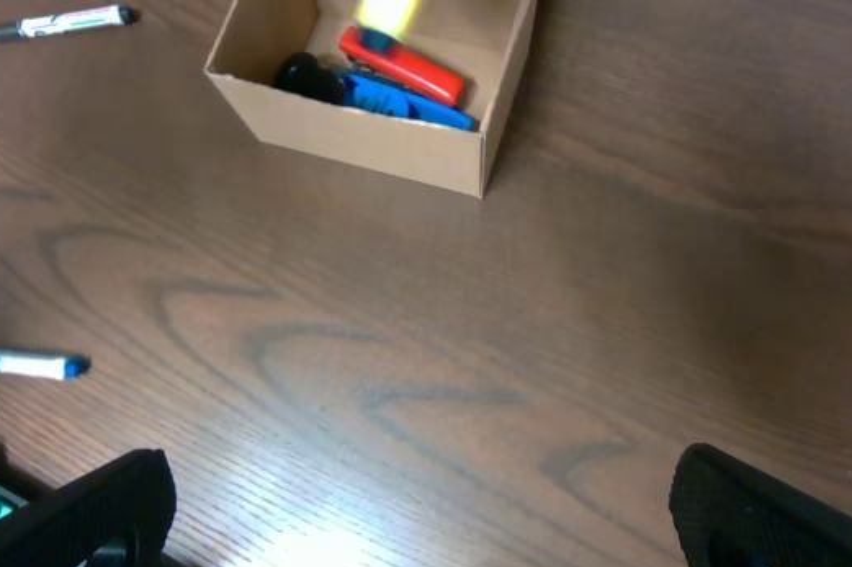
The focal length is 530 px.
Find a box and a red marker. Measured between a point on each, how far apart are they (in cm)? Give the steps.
Box: pixel (471, 33), depth: about 43.8 cm
Red marker: pixel (373, 48), depth: about 40.1 cm
Gap across the image: about 8.4 cm
Depth gap = 43.8 - 40.1 = 3.7 cm
Straight-line distance = sqrt(gap across the image^2 + depth gap^2) = sqrt(8.4^2 + 3.7^2) = 9.2 cm
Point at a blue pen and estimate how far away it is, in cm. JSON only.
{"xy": [56, 366], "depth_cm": 40.8}
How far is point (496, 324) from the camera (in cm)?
38.8
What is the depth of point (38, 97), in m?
0.472
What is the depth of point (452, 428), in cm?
37.5
